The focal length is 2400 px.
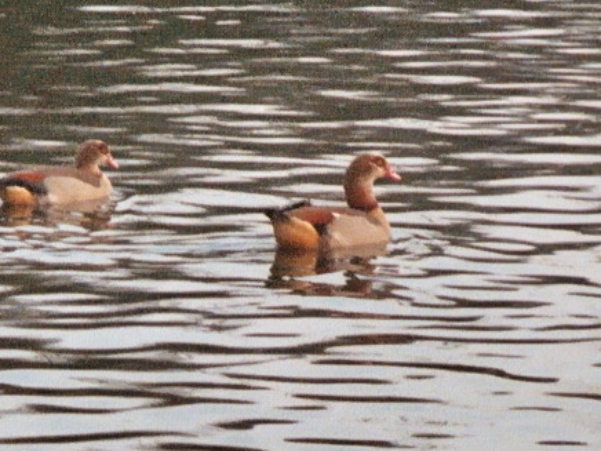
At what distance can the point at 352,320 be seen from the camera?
1873 cm

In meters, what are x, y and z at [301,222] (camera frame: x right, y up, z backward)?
(0.01, 0.02, -20.95)

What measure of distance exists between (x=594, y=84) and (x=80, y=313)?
1431 cm

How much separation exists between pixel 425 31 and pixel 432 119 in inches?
362

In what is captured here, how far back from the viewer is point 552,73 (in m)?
32.8

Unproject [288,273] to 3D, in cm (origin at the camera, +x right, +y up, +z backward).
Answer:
(-10, -41, -2053)

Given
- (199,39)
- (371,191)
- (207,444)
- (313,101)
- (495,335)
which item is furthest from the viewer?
(199,39)

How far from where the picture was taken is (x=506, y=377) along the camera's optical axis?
16.9 meters

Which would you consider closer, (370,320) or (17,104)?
(370,320)

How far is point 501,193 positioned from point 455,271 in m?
3.54

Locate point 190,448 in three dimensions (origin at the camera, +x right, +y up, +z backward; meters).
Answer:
(-0.69, -1.41, -15.11)

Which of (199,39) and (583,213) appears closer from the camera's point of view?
(583,213)

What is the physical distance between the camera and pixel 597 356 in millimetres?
17497

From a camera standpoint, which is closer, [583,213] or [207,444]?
[207,444]

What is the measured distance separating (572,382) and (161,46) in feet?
66.0

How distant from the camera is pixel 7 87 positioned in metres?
32.0

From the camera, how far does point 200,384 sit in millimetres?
16659

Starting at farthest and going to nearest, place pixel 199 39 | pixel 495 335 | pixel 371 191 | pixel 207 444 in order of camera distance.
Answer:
pixel 199 39 > pixel 371 191 > pixel 495 335 > pixel 207 444

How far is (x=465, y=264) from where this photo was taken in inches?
812

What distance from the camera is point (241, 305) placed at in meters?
19.1

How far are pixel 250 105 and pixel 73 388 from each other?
45.2 feet

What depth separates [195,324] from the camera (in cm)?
1840

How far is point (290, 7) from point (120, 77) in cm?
849
